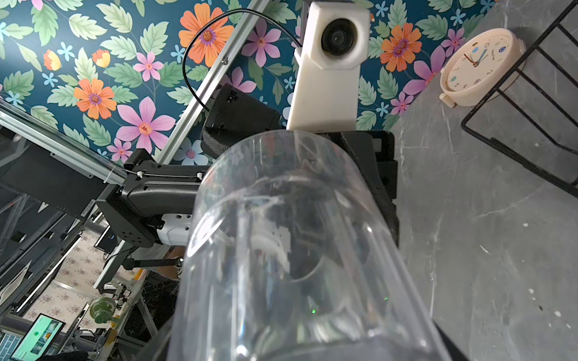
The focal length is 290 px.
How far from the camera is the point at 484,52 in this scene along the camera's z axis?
18.22 inches

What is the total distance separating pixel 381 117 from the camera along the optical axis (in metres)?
0.718

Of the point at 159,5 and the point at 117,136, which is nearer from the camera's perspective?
the point at 159,5

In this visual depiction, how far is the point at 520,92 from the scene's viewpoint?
40.5 cm

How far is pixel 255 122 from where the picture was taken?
254 mm

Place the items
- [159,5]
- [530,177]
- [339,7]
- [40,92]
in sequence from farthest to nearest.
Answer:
[40,92]
[159,5]
[530,177]
[339,7]

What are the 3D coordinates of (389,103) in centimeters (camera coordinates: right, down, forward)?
(25.8, -18.6, 70.4)

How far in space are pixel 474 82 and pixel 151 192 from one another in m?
0.515

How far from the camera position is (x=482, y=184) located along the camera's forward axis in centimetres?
39.3

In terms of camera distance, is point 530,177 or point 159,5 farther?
point 159,5

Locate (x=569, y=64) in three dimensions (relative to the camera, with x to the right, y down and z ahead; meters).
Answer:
(0.379, -0.148, 0.361)

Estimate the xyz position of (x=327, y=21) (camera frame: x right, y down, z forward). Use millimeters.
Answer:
(23, -85, 156)

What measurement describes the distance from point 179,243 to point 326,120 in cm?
33.5

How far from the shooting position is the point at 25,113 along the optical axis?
0.663 m

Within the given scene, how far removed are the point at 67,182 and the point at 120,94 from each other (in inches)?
13.20

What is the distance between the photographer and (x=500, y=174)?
1.235ft

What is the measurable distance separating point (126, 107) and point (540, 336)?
79.6cm

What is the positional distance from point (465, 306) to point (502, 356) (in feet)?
0.188

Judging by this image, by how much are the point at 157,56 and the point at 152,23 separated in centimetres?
6.2

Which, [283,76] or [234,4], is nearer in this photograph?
[234,4]

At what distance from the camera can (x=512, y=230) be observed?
33.4 centimetres

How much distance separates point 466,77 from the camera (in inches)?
18.66

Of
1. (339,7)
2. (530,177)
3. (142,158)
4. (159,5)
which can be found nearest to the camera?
(339,7)
